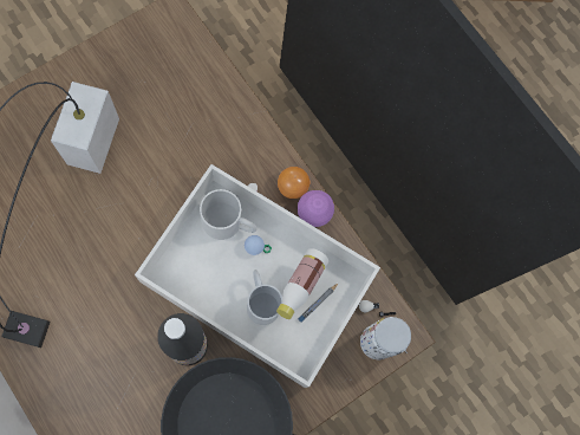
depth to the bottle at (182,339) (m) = 1.03
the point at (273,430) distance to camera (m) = 1.24
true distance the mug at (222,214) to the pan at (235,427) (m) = 0.41
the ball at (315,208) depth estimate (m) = 1.30
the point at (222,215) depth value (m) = 1.35
